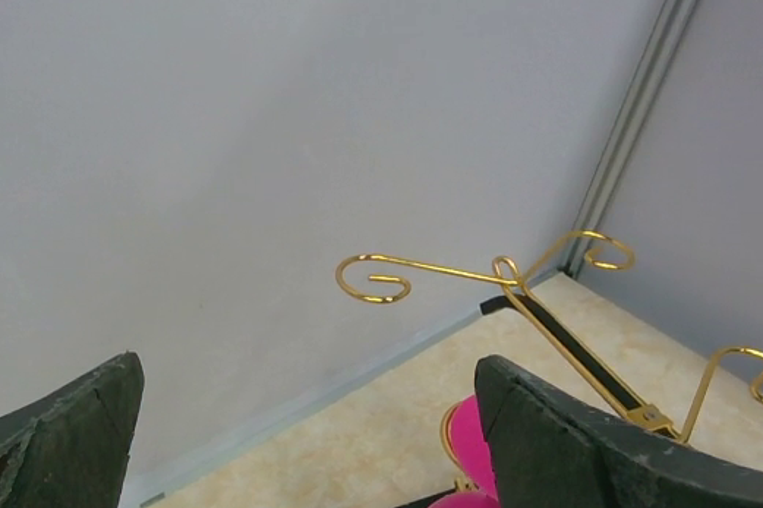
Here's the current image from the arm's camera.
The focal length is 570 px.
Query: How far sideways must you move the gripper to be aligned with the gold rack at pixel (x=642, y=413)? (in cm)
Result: Right by 19 cm.
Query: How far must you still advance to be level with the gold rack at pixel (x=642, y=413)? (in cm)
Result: Roughly 8 cm.
